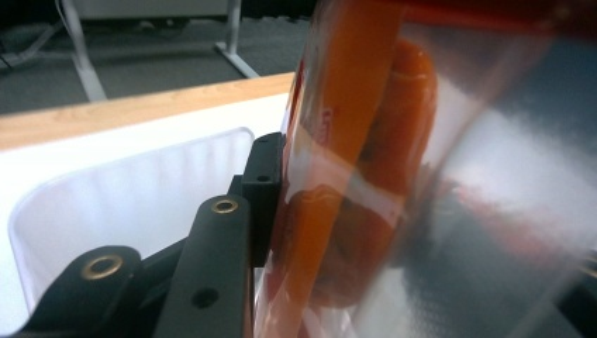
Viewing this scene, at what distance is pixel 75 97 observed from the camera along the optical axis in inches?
51.80

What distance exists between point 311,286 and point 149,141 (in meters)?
0.265

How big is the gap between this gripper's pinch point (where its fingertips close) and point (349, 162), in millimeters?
38

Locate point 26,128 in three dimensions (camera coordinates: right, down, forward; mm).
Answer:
(-247, -37, 275)

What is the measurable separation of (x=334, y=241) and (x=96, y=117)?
0.319 metres

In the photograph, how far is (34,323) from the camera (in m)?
0.048

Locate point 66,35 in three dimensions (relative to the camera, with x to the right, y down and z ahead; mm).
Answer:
(-1231, -709, 1611)

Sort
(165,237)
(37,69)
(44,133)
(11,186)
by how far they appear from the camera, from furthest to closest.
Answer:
(37,69) > (44,133) > (11,186) > (165,237)

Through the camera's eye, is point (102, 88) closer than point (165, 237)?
No

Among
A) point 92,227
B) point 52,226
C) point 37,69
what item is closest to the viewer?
point 52,226

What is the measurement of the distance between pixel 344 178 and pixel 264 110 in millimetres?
312

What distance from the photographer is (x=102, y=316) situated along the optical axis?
0.162 ft

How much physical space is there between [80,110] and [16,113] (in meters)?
1.242

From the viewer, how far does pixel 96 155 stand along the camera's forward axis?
264 millimetres

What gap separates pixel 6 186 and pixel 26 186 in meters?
0.012

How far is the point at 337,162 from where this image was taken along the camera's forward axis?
0.071 metres

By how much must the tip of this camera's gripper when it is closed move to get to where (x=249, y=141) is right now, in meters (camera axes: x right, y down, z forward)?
(-0.036, -0.013, 0.092)

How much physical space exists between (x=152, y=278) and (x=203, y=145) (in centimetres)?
12.4

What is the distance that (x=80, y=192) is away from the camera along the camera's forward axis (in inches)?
5.73

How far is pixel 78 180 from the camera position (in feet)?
0.467

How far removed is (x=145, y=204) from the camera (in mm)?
175

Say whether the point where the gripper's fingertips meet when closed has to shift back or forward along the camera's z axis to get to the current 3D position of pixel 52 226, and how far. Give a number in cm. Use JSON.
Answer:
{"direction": "forward", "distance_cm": 2.7}

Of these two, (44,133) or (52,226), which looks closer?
(52,226)

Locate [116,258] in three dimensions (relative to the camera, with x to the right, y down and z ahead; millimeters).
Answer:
(-36, 18, 61)

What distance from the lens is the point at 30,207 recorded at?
12.6cm

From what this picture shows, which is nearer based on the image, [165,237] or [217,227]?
[217,227]

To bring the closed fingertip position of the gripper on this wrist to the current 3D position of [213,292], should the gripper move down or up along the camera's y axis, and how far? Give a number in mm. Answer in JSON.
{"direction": "down", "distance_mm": 27}
